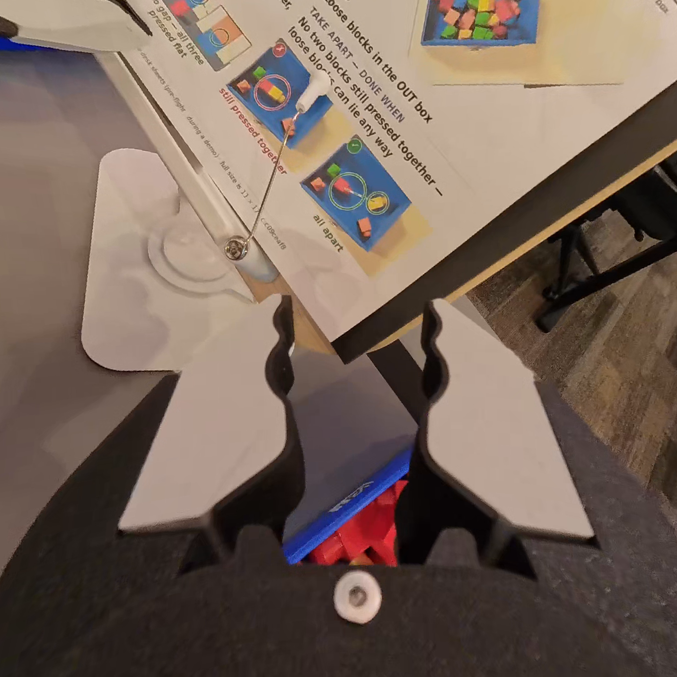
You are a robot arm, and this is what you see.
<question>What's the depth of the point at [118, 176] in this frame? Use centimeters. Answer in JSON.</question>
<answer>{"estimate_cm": 36.3}</answer>
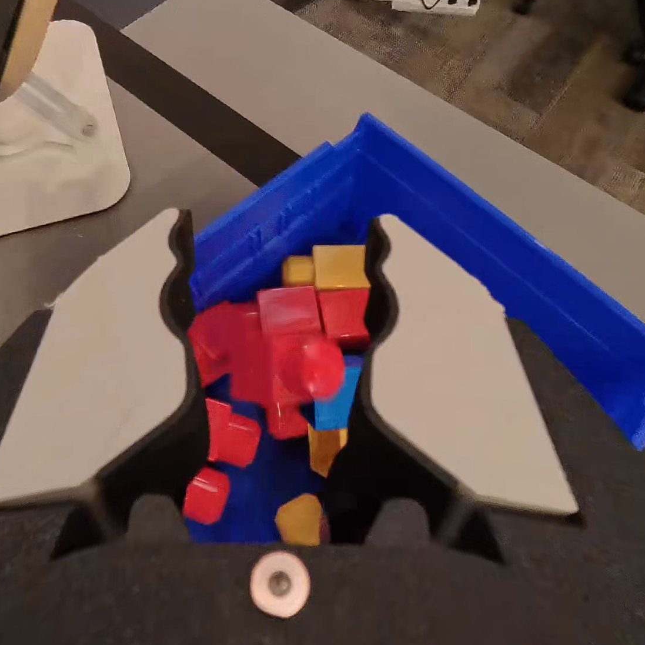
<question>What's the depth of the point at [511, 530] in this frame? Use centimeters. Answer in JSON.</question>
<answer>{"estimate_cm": 6.5}</answer>
